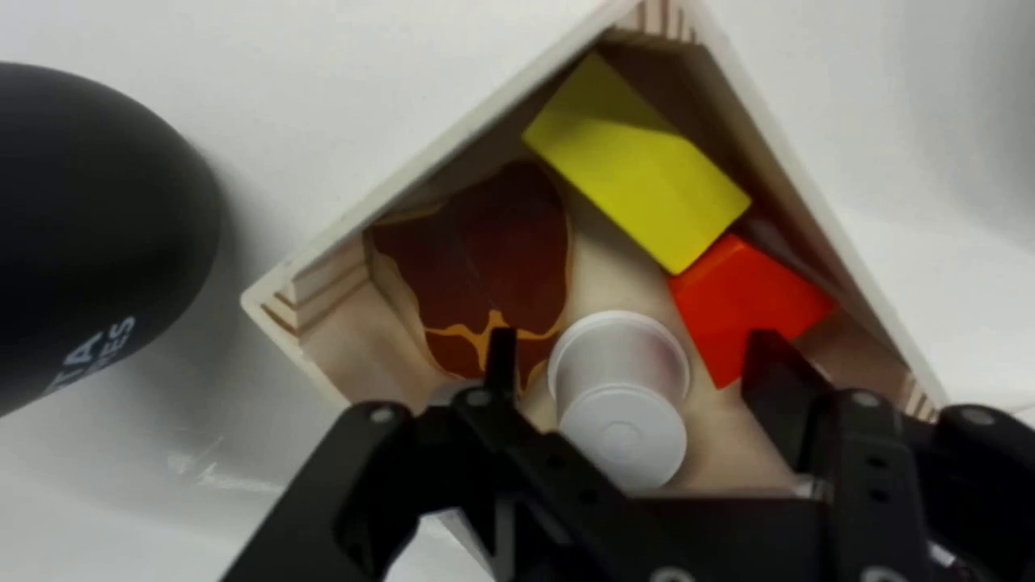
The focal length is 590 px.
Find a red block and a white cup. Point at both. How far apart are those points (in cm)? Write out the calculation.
Red block: at (743, 298), depth ≈ 15.6 cm
White cup: at (623, 432), depth ≈ 15.6 cm
Gap in the image plane ≈ 4.7 cm
Depth gap = 15.6 − 15.6 = 0.0 cm
Total distance = √(gap in the image plane² + depth gap²) = √(4.7² + 0.0²) = 4.7 cm
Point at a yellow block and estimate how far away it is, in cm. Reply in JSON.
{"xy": [639, 161], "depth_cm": 14.3}
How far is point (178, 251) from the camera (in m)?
0.174
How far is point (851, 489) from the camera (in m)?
0.088
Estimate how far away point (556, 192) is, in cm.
18.0
